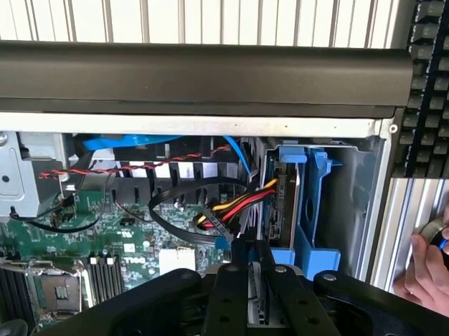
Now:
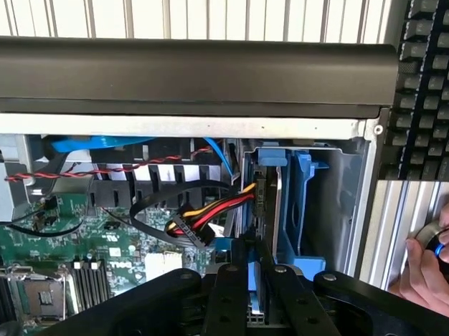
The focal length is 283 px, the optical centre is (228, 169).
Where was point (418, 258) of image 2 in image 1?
[423, 253]
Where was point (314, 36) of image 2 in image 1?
[323, 40]
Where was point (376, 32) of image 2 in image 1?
[383, 36]
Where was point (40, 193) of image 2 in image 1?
[73, 188]
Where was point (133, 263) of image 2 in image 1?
[146, 258]
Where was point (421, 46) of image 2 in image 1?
[427, 49]
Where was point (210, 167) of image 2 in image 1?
[228, 164]
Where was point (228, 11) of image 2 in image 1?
[241, 14]
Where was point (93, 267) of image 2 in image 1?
[109, 262]
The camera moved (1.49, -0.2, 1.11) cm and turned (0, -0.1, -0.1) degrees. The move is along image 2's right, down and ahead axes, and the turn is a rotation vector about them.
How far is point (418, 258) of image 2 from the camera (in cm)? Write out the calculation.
Match in image 1: (423, 253)
Lens distortion: small
With the camera's turn undone = (423, 253) rotated by (0, 0.1, 0.1) degrees = (424, 253)
Disparity in x = 424 - 418 = 6 px, too small to triangulate
Estimated depth ~ 35.0 cm
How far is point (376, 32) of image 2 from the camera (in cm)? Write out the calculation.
Match in image 1: (383, 36)
Lens distortion: small
With the camera's turn undone = (383, 36) rotated by (0, 0.1, 0.1) degrees = (384, 36)
Disparity in x = 384 - 376 = 8 px, too small to triangulate
Estimated depth ~ 29.4 cm
